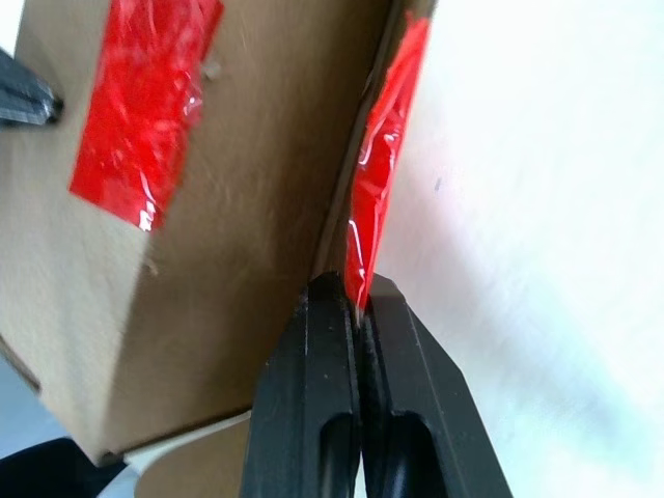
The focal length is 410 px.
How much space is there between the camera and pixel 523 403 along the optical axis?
103mm

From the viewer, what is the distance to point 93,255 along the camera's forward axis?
86 millimetres

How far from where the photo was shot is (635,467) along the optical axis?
9.2 centimetres

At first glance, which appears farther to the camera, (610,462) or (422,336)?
(610,462)

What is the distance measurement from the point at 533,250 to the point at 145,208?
0.307 ft

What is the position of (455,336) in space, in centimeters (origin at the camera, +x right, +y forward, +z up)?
(3.7, 11.3, -2.5)

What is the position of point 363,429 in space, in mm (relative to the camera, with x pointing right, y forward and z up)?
(7, 66, -30)

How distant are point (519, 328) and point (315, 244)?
5.8cm

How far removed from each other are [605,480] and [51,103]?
15.6cm

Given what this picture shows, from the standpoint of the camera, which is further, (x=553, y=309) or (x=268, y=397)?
(x=553, y=309)

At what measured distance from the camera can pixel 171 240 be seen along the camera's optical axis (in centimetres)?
8.1

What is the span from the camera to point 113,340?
0.08 metres

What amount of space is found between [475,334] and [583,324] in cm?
2.6

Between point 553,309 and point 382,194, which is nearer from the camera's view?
point 382,194

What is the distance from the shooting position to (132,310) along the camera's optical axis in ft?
0.27

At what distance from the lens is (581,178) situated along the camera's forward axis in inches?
4.05

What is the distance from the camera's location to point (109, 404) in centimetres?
8.8

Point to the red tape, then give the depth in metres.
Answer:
(379, 176), 0.069 metres
